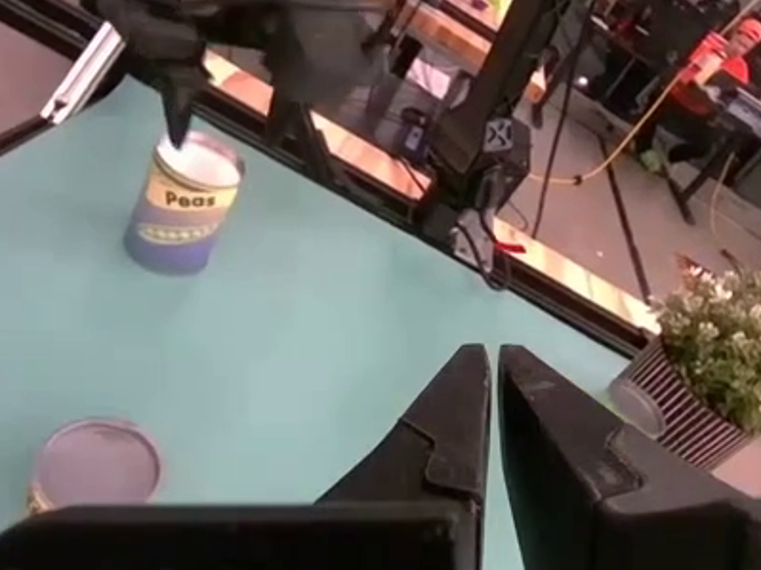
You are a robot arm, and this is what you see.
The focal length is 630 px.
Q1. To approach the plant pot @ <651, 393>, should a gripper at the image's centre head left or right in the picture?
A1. right

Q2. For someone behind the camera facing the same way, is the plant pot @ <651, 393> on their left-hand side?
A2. no

